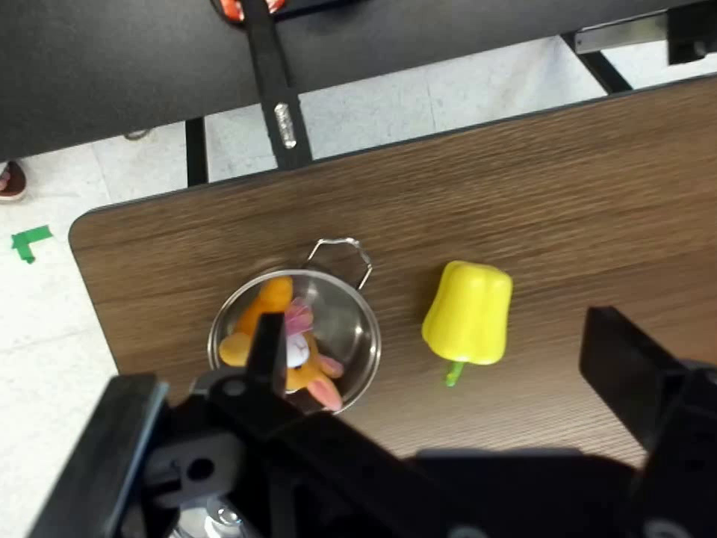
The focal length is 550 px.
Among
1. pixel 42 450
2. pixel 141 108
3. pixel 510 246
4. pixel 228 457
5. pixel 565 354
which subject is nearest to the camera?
pixel 228 457

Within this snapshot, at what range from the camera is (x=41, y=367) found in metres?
0.997

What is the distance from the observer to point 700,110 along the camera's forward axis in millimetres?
324

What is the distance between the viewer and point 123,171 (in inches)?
35.96

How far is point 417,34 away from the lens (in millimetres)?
274

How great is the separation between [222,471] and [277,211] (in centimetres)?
21.5

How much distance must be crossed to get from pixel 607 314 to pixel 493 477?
80mm

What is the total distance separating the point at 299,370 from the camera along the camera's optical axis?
1.003 ft

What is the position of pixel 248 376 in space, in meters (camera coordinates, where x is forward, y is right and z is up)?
(0.119, -0.024, -0.024)

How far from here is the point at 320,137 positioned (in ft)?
3.057

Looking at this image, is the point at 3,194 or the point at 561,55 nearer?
the point at 3,194

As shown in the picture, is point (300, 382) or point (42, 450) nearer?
point (300, 382)

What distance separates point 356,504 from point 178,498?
0.053 meters

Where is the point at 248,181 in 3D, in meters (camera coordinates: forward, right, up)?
(0.310, -0.063, 0.050)

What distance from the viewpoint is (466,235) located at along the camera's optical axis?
333 millimetres

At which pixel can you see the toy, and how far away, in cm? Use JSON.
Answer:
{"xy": [307, 373], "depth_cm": 31.0}

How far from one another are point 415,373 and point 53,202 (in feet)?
2.639

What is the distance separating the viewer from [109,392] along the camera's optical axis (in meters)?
0.110
